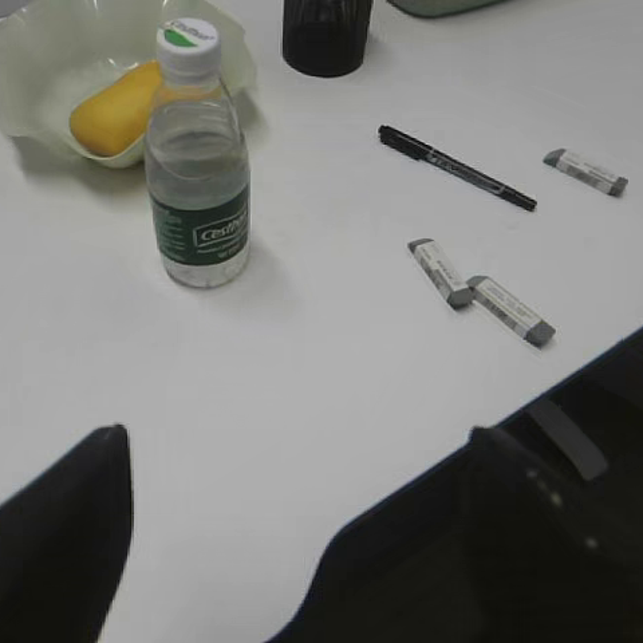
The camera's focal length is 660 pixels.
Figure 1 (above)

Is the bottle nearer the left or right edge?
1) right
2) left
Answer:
2)
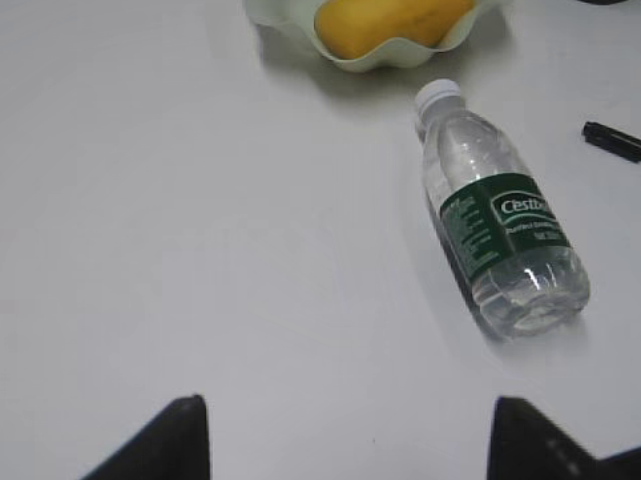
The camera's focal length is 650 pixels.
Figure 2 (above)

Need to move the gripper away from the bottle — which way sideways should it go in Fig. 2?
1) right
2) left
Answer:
2)
